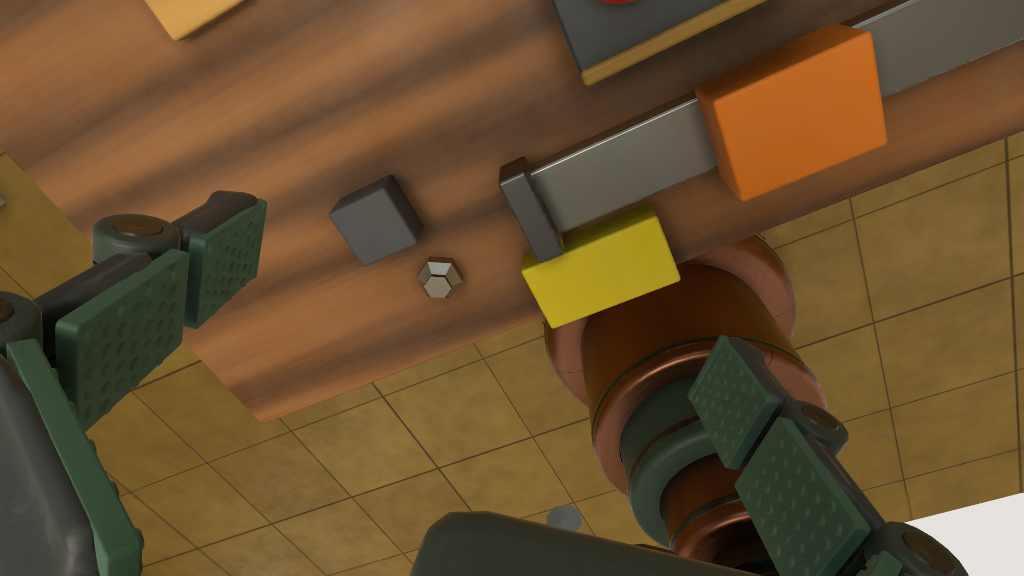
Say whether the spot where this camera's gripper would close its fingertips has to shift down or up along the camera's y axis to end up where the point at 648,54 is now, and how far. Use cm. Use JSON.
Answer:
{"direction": "up", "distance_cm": 10.2}

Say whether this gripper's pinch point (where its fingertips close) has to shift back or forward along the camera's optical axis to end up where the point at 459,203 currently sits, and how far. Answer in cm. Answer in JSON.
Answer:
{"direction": "forward", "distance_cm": 15.1}

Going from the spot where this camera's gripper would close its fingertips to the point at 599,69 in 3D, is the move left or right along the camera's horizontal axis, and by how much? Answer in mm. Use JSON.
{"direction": "right", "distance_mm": 42}

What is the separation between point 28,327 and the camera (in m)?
0.09

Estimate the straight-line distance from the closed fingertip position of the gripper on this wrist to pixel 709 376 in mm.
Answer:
70

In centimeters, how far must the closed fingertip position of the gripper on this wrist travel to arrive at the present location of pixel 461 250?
17.0

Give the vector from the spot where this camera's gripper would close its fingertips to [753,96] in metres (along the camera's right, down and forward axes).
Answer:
(0.109, -0.087, 0.072)

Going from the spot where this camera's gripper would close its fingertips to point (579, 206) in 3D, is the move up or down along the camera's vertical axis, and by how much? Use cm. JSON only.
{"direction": "up", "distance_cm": 4.9}

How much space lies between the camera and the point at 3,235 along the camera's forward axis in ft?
4.21

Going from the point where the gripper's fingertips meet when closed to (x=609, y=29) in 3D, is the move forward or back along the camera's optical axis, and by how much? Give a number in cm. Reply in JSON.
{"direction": "forward", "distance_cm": 6.2}

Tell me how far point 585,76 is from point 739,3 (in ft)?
0.21

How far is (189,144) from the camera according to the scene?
308 mm

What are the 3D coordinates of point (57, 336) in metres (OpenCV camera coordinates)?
(-0.073, 0.008, 0.092)

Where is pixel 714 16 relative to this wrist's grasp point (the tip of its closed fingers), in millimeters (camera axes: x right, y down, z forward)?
(86, -114, 56)

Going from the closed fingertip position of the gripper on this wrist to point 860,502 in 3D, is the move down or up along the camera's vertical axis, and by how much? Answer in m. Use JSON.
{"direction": "down", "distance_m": 0.040}

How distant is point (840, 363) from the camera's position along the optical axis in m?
1.43

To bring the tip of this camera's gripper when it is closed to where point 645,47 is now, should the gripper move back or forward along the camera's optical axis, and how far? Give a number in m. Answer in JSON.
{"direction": "forward", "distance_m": 0.062}

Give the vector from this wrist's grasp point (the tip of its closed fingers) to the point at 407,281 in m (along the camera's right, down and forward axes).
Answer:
(-0.059, -0.009, 0.177)
